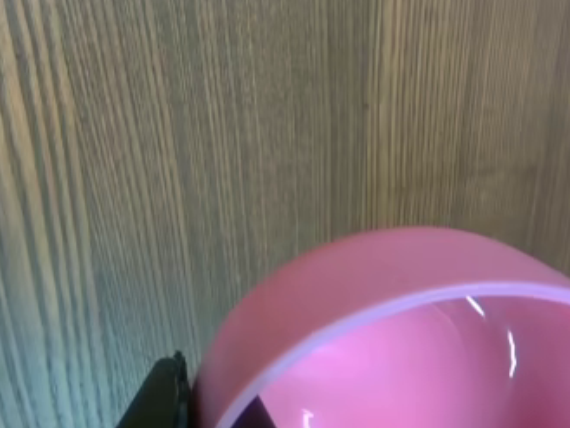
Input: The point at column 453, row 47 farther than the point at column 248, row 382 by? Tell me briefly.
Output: Something like 0.171 m.
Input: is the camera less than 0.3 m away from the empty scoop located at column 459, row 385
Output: yes
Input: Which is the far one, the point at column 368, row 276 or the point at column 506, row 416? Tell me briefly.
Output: the point at column 506, row 416
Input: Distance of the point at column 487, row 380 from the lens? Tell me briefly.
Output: Maybe 0.109 m.
